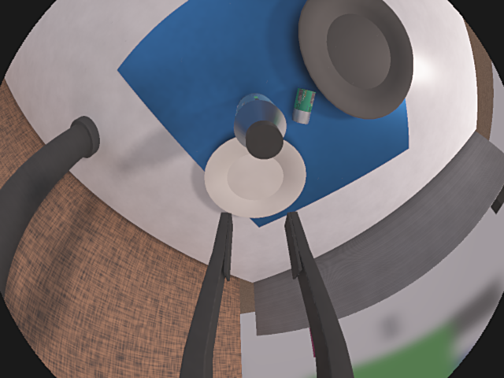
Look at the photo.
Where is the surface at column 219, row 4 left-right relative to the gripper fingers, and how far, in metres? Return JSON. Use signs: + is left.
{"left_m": 0.046}
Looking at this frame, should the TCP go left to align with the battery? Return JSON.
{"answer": false}
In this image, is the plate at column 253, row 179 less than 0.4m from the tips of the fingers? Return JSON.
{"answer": true}
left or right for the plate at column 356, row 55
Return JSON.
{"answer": "right"}
